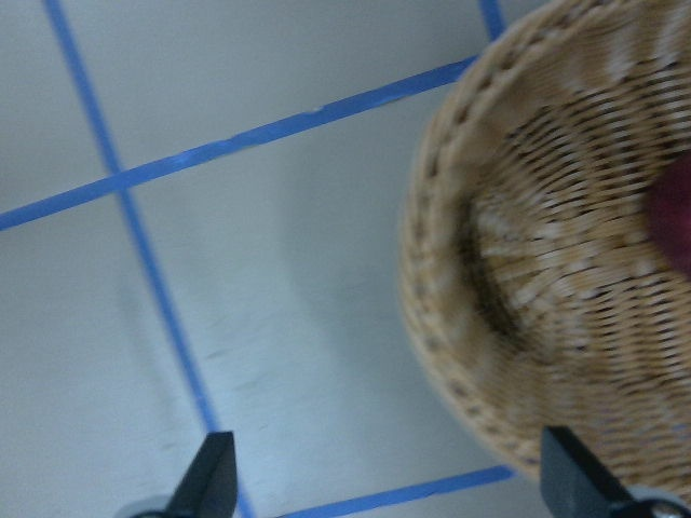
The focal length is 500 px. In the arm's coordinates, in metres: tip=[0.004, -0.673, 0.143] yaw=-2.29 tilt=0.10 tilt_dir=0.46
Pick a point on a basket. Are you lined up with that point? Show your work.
Basket: pixel (547, 313)
Where the gripper would land: (390, 338)
Gap right in the picture ≈ 0.087 m
Gap up in the picture ≈ 0.018 m
Picture right, in the arm's axes = (cos(yaw), sin(yaw)) = (cos(-2.29), sin(-2.29)) = (-0.659, -0.752)
Picture up, in the arm's axes = (-sin(yaw), cos(yaw)) = (0.752, -0.659)
Move = gap right * picture right + gap up * picture up = 0.087 * (-0.659, -0.752) + 0.018 * (0.752, -0.659) = (-0.044, -0.077) m
New position = tip + move = (0.004, -0.673) + (-0.044, -0.077) = (-0.040, -0.750) m
Length of the move = sqrt((-0.044)^2 + (-0.077)^2) = 0.089 m
Lined up (within 0.02 m)? 0.089 >= 0.02, so no
